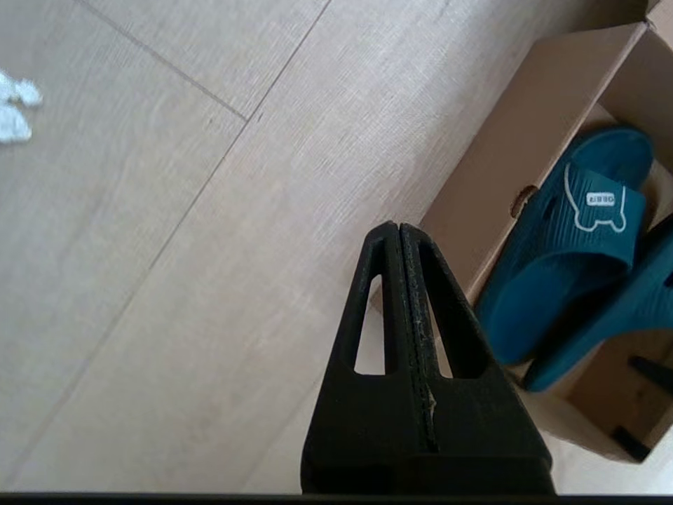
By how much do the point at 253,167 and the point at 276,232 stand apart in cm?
5.8

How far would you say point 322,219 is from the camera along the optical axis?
40.5 centimetres

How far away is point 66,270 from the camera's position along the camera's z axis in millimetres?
361

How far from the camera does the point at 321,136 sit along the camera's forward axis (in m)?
0.38

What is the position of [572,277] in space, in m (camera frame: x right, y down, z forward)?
(0.249, 0.026, 0.469)

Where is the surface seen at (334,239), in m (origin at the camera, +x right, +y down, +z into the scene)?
(-0.002, -0.012, 0.414)

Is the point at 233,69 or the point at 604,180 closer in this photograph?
the point at 233,69

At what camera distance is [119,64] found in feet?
1.09

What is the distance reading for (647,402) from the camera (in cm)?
48.7

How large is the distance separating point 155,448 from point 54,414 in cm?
8.9

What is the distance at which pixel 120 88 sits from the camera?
0.34 m

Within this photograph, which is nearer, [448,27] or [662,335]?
[448,27]

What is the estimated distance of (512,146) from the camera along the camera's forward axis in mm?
378

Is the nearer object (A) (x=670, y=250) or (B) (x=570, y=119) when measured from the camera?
(B) (x=570, y=119)

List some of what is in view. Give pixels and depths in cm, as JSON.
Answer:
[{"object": "box", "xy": [540, 140], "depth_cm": 35.6}]

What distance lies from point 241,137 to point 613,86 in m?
0.35

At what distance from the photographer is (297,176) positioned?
0.39 meters

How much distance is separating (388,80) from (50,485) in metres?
0.46
